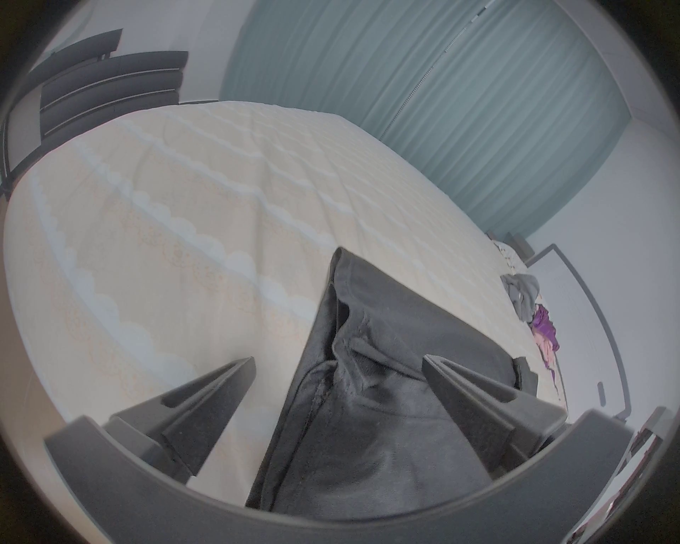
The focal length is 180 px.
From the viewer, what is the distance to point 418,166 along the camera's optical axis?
1.305 metres

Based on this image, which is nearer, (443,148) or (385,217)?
(385,217)

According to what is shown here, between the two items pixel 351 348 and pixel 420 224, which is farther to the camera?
pixel 420 224

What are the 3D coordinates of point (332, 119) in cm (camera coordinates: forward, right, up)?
(77.1, -3.2, 78.2)

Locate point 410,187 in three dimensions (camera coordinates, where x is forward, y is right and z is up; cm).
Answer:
(53.4, 22.8, 27.0)

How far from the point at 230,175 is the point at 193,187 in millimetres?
45

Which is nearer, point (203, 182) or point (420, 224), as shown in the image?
point (203, 182)

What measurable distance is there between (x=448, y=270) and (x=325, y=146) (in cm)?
36.9

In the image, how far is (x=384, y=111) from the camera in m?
1.087

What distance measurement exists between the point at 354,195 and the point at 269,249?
186 mm

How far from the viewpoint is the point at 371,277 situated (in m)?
0.161

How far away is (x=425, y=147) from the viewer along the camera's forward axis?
3.882 ft

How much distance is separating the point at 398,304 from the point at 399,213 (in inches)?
9.08

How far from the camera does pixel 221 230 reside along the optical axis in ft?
0.415

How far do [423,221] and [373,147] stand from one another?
0.544m

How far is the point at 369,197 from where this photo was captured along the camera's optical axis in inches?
11.93

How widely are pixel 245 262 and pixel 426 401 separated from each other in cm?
18.4

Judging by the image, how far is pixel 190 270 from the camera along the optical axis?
0.099 metres

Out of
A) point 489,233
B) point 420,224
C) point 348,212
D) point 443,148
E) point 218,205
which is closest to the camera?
point 218,205

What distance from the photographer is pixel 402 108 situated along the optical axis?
3.400ft

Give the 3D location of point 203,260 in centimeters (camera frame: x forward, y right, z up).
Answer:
(10.7, -9.2, 0.8)

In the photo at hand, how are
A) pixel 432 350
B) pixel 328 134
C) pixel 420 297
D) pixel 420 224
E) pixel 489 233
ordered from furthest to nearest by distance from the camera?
1. pixel 489 233
2. pixel 328 134
3. pixel 420 224
4. pixel 420 297
5. pixel 432 350

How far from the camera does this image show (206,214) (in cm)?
12.7
